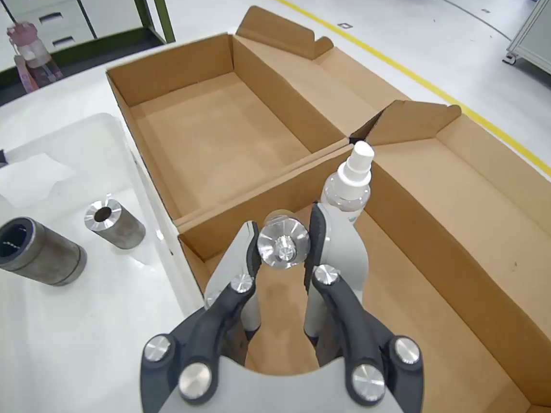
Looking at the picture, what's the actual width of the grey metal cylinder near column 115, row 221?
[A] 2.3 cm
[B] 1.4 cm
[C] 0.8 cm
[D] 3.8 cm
D
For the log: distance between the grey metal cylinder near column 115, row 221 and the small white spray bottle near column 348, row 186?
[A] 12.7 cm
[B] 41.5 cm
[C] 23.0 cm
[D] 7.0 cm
C
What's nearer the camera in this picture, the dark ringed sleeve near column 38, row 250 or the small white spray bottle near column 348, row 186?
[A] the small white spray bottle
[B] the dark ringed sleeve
A
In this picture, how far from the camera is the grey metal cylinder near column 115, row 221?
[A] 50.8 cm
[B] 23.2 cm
B
